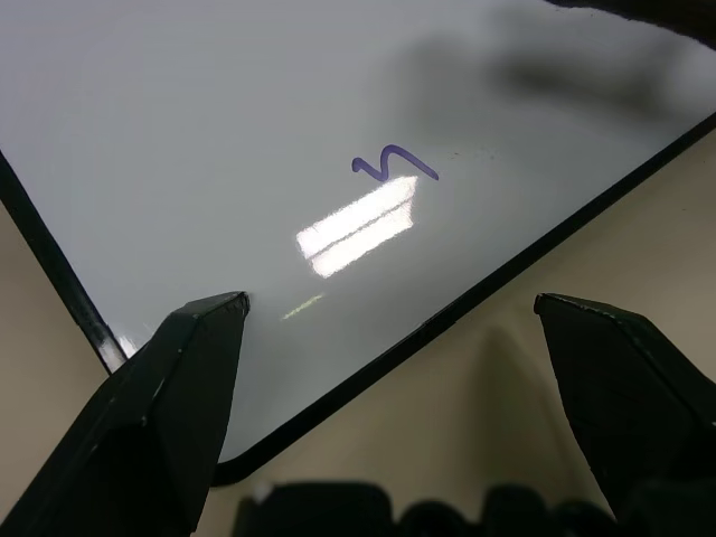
Relative to the camera, the spot at (412, 102) sits at a depth of 12.8 cm.
The scene depth at the spot at (506, 271) is 11.8 cm.
The depth of the spot at (495, 111) is 13.0 cm.
The camera is separated from the small dark blue squiggle near (384, 170) by 12.1 cm.
Looking at the spot at (186, 340) and the spot at (99, 239), the one further back is the spot at (99, 239).
The Euclidean distance from the spot at (495, 111) to the small dark blue squiggle near (384, 170) measures 4.0 cm.
